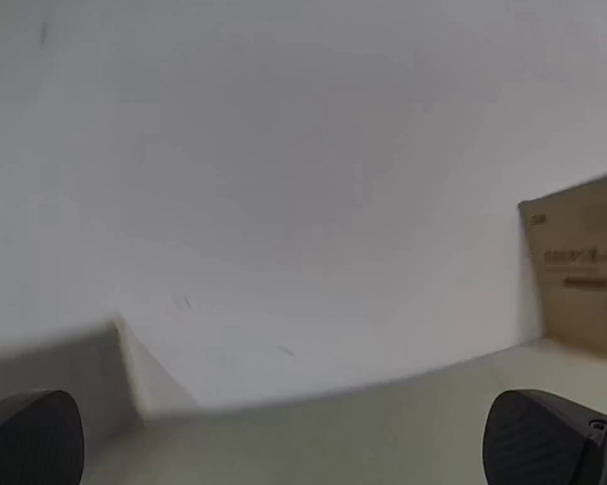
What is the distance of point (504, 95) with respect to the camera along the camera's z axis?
118.1cm

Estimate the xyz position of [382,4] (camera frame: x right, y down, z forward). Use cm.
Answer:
(33.2, -95.2, 121.9)

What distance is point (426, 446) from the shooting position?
0.66m

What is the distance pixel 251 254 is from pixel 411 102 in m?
0.79

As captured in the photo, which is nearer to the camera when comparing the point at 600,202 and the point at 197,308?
the point at 600,202

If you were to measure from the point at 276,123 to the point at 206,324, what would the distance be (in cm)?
75.3

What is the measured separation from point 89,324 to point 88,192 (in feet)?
1.72

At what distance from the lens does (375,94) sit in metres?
1.21

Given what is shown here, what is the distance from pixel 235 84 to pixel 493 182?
3.323ft

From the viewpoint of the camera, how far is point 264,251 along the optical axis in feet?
3.97

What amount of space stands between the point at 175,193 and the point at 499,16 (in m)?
1.52

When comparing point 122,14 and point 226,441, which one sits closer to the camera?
point 226,441

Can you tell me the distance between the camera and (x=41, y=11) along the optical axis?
51.90 inches

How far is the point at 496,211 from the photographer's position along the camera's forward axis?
46.26 inches

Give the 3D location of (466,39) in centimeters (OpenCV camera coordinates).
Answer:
(66.0, -79.7, 119.4)

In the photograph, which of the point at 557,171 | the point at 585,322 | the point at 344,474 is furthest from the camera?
the point at 557,171

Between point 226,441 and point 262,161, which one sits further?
point 262,161

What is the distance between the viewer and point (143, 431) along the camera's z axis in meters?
1.01

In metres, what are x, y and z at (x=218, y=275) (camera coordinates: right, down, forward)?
(-0.293, 0.115, 1.213)

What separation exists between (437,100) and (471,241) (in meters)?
0.52

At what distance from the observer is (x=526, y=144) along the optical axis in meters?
1.17

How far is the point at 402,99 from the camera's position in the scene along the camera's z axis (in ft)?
3.95

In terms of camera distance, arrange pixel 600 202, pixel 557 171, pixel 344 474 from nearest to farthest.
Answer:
pixel 344 474, pixel 600 202, pixel 557 171
